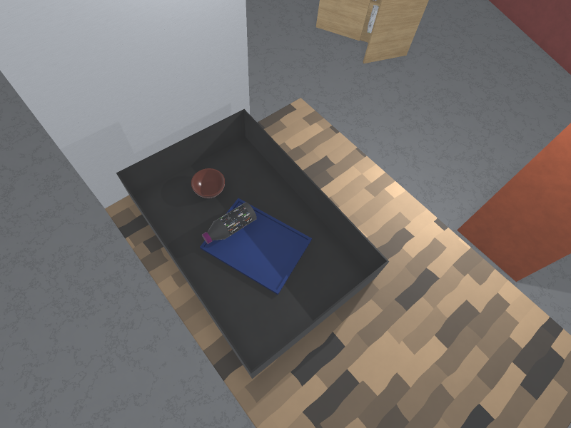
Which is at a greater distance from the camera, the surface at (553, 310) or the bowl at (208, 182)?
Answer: surface at (553, 310)
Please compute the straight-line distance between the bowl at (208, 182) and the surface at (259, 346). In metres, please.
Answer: 0.49
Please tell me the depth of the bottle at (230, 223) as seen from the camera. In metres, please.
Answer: 0.94
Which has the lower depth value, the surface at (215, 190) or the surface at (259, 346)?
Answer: surface at (259, 346)
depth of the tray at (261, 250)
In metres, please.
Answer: 0.97
